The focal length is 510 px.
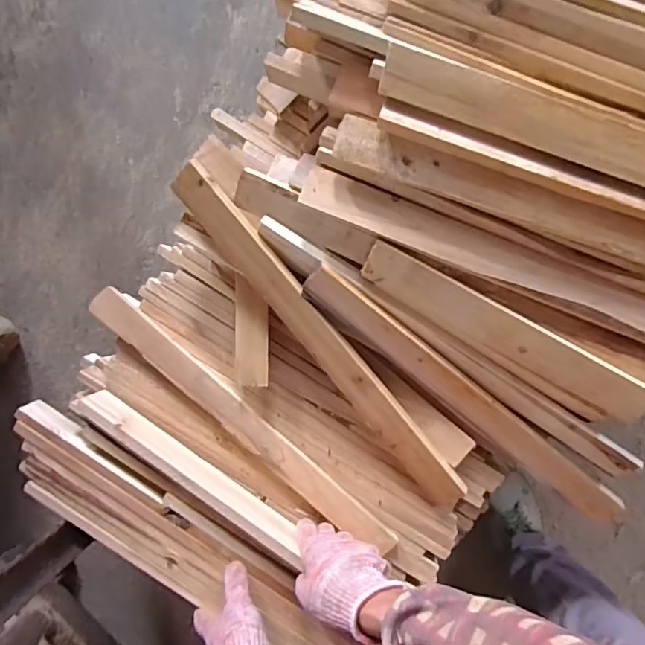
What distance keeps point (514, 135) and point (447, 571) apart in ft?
2.677

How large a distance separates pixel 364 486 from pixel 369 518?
39 mm

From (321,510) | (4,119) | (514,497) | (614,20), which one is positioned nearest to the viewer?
(614,20)

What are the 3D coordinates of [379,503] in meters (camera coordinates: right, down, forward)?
(0.072, 0.227, 0.636)

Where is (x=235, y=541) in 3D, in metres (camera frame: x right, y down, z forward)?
(-0.105, 0.264, 0.608)

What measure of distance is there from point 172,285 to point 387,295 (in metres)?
0.277

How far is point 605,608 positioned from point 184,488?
1.809ft

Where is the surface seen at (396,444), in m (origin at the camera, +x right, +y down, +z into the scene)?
(0.089, 0.146, 0.605)

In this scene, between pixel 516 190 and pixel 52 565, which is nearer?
pixel 516 190

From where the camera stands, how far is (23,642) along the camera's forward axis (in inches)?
29.76

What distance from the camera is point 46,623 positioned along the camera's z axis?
0.795 meters

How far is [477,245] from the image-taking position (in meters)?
0.523

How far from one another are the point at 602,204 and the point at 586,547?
699mm

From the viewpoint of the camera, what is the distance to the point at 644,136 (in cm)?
45.2

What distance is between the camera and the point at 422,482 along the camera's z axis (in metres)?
0.613

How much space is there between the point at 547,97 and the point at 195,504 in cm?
57.1

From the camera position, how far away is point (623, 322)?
51.1 cm

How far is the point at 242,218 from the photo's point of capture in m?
0.561

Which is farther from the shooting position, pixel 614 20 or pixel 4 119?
pixel 4 119

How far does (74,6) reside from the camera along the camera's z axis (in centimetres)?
91.3

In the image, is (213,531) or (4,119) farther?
(4,119)

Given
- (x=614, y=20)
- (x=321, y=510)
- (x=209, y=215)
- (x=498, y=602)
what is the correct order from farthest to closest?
(x=321, y=510)
(x=209, y=215)
(x=614, y=20)
(x=498, y=602)

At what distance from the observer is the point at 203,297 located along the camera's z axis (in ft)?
2.124
